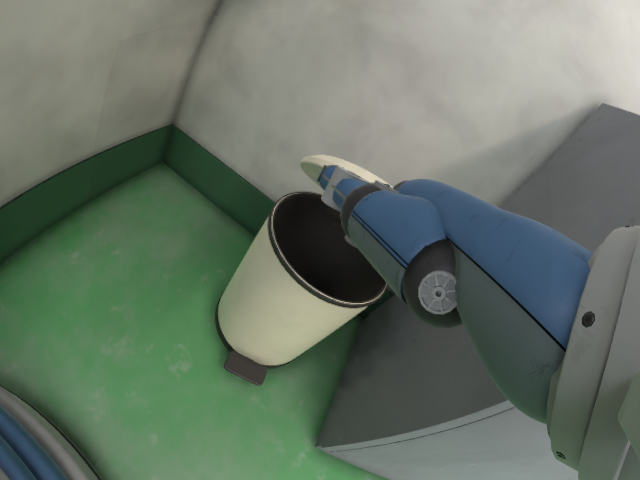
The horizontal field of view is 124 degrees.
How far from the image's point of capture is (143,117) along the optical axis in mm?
649

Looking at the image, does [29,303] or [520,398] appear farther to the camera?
[29,303]

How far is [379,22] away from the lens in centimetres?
48.5

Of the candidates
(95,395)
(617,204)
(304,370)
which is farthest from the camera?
(304,370)

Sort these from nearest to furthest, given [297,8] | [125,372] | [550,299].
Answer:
[550,299], [125,372], [297,8]

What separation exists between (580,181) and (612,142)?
4.01 inches

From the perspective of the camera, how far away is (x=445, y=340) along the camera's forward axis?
475 millimetres

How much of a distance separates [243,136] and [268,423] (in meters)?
0.71

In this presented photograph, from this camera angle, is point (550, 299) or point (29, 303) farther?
point (29, 303)

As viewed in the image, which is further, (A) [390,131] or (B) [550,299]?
(A) [390,131]

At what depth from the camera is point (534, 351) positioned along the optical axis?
0.06m

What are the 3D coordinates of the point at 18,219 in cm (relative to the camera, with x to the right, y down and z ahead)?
(-66.1, -4.5, 40.6)

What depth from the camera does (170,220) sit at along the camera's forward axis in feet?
2.51

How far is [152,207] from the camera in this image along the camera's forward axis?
753 millimetres

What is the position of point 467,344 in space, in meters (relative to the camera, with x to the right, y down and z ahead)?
(0.237, 0.168, 0.415)

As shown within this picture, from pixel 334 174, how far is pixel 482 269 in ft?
0.50

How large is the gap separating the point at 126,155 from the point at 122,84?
0.23 meters

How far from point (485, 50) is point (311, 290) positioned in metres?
0.57

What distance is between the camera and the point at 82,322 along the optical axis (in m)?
0.47

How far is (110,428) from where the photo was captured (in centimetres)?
38.1

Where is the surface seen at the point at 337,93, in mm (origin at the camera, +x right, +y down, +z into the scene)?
(39, -325, 601)

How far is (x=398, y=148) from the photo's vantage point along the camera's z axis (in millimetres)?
622

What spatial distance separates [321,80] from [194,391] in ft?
2.40
